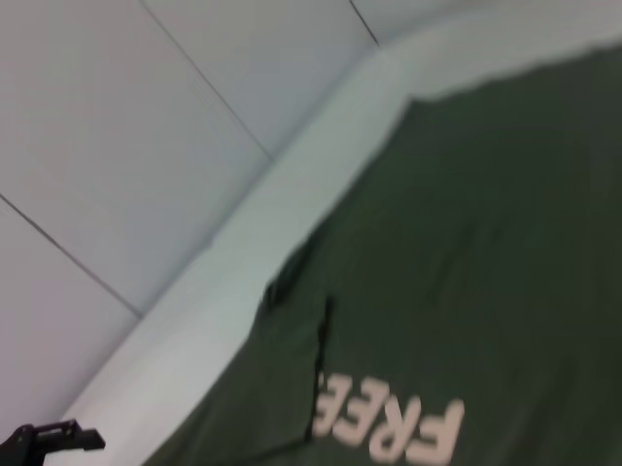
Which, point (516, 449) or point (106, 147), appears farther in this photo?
point (106, 147)

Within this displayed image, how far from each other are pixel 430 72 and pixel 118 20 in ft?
1.683

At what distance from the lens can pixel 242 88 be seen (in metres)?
1.106

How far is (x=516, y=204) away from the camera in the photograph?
53.0 centimetres

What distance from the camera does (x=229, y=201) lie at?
1.076 metres

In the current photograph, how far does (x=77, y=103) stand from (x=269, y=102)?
0.359 meters

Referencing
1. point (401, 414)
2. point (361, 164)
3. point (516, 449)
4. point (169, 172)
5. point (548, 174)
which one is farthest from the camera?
point (169, 172)

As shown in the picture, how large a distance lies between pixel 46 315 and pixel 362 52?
0.824 m

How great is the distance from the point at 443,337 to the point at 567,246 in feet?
0.381

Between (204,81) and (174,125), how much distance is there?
0.346 feet

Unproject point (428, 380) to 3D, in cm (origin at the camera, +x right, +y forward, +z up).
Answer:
(8.2, 43.7, -10.8)

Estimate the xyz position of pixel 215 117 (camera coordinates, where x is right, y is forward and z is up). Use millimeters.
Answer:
(-184, 1068, 212)

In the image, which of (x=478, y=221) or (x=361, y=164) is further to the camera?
(x=361, y=164)

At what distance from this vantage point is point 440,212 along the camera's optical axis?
1.975 ft

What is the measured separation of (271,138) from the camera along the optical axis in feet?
3.737

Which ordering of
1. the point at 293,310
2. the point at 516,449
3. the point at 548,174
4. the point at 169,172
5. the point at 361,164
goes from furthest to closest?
the point at 169,172, the point at 361,164, the point at 293,310, the point at 548,174, the point at 516,449

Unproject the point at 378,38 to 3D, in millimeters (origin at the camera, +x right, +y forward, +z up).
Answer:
(134, 1287, 427)

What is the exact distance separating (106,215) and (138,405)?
34.4 cm

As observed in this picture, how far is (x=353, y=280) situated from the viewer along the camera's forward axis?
0.610m

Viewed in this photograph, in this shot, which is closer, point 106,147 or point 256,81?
point 106,147

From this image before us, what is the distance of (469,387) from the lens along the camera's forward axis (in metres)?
0.406

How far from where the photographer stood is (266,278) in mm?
758

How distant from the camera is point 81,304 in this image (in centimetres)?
91.4
